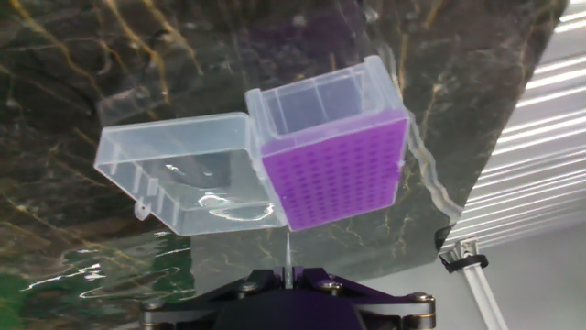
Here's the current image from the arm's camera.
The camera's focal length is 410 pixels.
(1) Along the camera's viewing axis, how much farther is the spot at pixel (x=297, y=249) than the spot at pixel (x=497, y=61)? (Unit: centimeters) A rough figure will do.
Solution: 24 centimeters
(2) Along the camera's viewing axis, how much farther is the spot at pixel (x=470, y=115) than the spot at pixel (x=5, y=119)? (Unit: centimeters) A rough figure will do.
Solution: 11 centimeters
(3) Along the camera's viewing axis, how much farther is the spot at pixel (x=372, y=202) than the spot at pixel (x=263, y=97)? (Unit: centimeters) A rough figure will do.
Solution: 7 centimeters
